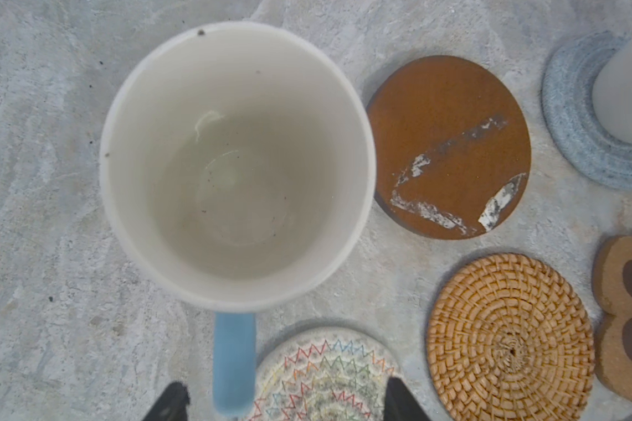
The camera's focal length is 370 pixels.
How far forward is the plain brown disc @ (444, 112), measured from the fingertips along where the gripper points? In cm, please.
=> Something like 16.6 cm.
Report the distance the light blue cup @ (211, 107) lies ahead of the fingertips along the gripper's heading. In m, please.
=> 0.084 m ahead.
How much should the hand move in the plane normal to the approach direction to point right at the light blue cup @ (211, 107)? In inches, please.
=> Move the gripper 1.0 in left and 1.9 in up.
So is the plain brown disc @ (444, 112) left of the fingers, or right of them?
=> My answer: right.
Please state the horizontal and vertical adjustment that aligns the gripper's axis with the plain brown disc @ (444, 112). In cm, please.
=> Move 10.7 cm right and 2.3 cm up.
